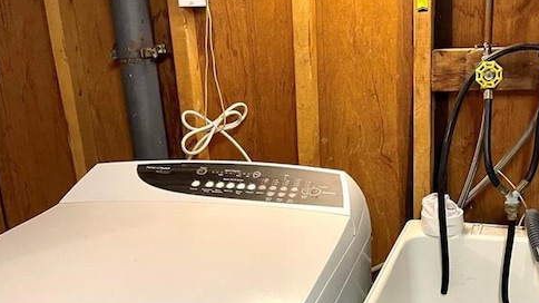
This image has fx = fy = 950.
Along its longest axis, how long is the washer control panel @ 247,183?
A) 42 centimetres
B) 11 centimetres
C) 6 centimetres
D) 22 centimetres
A
Ignore everything else; how wide is the coiled white wire @ 212,128?
A) 2 centimetres
B) 8 centimetres
C) 15 centimetres
D) 4 centimetres
C
From the camera, how far is the washer control panel @ 247,183?
A) 98 centimetres
B) 195 centimetres
B
